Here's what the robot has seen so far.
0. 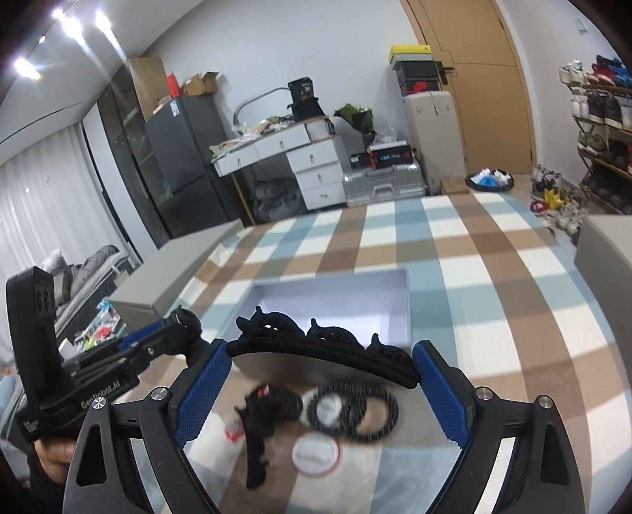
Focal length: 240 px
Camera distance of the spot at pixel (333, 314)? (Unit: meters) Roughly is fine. 0.29 meters
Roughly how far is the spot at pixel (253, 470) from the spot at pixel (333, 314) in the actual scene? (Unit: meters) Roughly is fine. 0.19 meters
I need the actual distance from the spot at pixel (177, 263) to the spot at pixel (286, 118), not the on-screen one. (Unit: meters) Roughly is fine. 1.48 meters
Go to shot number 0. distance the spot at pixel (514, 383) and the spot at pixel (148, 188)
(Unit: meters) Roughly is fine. 2.88 meters
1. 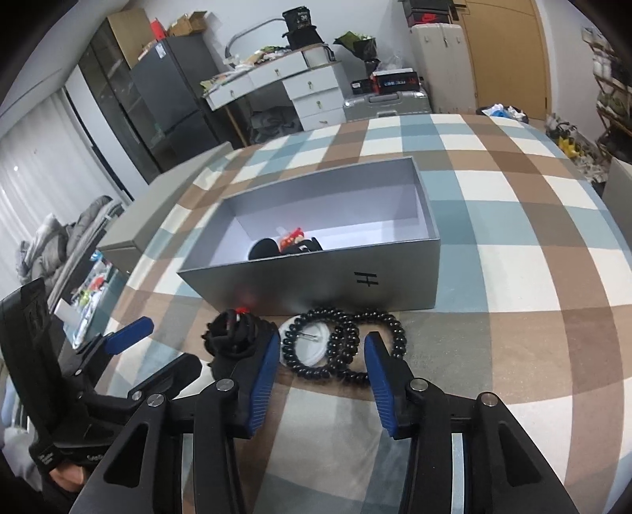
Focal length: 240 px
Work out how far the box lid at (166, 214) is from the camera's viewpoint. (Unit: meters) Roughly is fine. 0.40 meters
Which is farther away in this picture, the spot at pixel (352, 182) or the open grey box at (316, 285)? The spot at pixel (352, 182)
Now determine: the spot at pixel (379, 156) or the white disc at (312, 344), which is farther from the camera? The spot at pixel (379, 156)
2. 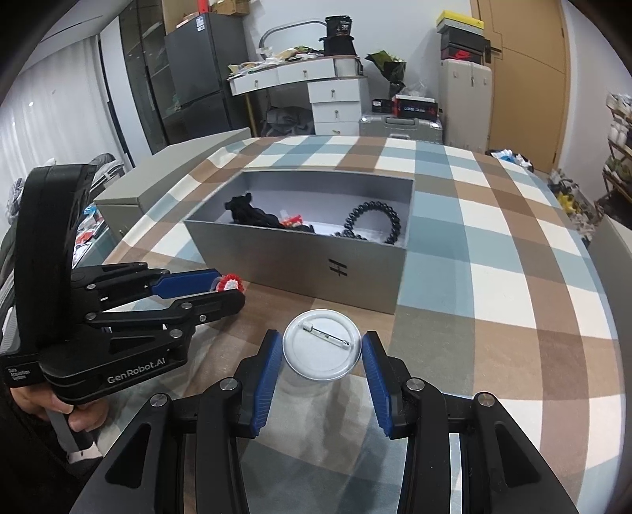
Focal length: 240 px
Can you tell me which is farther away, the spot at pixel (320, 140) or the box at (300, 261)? The spot at pixel (320, 140)
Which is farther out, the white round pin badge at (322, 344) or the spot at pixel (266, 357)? The white round pin badge at (322, 344)
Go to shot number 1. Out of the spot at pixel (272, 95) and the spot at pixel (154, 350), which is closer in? The spot at pixel (154, 350)
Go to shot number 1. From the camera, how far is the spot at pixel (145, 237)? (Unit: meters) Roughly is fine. 0.36 meters
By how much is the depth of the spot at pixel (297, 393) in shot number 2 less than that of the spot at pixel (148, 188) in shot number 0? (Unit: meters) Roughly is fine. 1.81 meters
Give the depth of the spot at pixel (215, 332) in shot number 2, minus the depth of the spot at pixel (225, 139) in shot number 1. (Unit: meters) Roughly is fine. -1.46 meters
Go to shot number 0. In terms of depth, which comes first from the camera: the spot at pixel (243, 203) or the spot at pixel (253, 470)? The spot at pixel (253, 470)
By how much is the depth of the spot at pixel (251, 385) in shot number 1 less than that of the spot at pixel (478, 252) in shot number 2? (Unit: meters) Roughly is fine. 0.13 meters
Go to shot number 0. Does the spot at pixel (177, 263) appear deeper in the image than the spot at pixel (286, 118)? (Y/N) N
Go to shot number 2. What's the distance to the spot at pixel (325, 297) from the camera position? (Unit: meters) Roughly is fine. 0.19 meters
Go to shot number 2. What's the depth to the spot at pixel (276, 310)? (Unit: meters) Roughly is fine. 0.19 meters
